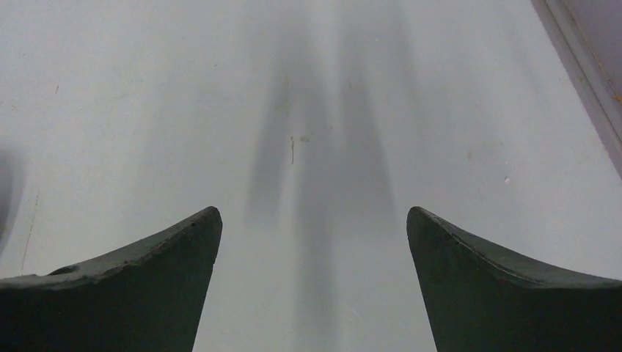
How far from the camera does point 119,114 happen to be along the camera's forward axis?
0.937 ft

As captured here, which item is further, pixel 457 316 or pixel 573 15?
pixel 573 15

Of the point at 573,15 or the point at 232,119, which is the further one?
the point at 573,15

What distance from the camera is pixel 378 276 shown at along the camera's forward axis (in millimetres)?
212

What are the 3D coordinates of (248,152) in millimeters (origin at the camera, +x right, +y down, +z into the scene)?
(-54, -20, 261)

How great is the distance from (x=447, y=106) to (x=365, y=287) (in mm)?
171

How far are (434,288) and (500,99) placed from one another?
229mm

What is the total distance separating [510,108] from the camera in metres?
0.271

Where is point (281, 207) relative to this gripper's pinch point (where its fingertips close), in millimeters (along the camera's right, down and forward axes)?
(-24, 6, 88)

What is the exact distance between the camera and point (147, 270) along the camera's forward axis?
85mm

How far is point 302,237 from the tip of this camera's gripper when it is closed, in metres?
0.082

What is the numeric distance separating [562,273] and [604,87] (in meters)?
0.309

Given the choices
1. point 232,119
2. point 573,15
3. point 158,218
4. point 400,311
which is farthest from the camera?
point 573,15

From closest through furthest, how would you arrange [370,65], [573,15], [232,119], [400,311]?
[400,311]
[232,119]
[370,65]
[573,15]

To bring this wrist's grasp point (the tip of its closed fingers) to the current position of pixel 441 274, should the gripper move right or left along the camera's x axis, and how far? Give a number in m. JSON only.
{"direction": "right", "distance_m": 0.045}

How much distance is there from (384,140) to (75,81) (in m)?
0.303

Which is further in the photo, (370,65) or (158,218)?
(370,65)

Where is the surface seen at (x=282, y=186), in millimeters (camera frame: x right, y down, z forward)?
(-25, 8, 245)

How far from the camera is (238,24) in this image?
13.25 inches

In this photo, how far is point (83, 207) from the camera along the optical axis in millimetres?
244

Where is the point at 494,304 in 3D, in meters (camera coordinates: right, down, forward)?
(0.044, 0.031, 0.076)

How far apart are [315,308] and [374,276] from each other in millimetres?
45

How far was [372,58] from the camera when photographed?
12.02 inches

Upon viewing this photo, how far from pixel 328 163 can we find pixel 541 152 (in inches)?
6.72

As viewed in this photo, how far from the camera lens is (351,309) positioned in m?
0.203

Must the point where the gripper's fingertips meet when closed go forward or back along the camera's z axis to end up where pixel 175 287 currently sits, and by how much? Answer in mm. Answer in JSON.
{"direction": "back", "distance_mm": 48}

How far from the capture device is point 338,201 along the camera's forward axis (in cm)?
23.8
